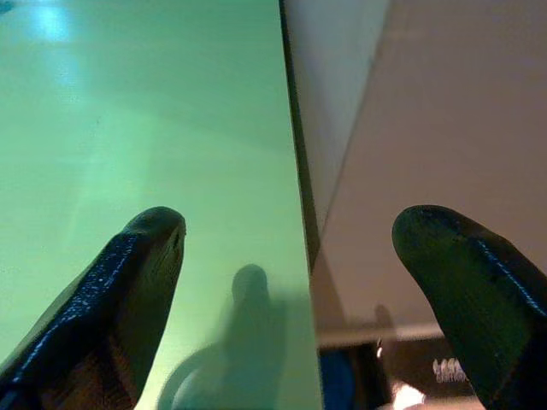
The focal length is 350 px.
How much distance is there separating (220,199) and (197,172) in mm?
24

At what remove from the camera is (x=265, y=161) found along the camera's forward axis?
0.21 metres

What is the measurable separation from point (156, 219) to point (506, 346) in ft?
0.26

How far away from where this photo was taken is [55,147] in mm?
215

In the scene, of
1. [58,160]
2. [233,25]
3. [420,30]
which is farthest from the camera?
[233,25]

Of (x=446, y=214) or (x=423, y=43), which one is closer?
(x=446, y=214)

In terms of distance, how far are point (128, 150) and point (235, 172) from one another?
0.07 metres

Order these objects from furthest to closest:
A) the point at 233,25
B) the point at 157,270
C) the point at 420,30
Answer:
the point at 233,25
the point at 420,30
the point at 157,270

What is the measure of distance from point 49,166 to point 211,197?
10.3cm

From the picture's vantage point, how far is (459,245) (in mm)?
75

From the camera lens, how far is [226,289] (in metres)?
0.17

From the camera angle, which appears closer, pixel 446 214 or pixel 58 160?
pixel 446 214

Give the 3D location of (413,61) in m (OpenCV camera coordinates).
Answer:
(0.066, -0.066, 0.162)

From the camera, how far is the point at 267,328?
0.512 ft

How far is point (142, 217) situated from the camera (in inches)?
3.43

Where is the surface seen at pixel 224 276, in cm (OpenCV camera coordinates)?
(-2.5, 3.7, 16.9)

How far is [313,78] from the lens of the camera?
24.5 centimetres

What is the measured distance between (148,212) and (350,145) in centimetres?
15.0

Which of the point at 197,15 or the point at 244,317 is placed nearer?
the point at 244,317

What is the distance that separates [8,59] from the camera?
262 millimetres

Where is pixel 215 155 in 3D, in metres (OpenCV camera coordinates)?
(-0.036, -0.027, 0.212)

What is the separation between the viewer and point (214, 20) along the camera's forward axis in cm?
29.3

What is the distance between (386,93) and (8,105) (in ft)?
0.81
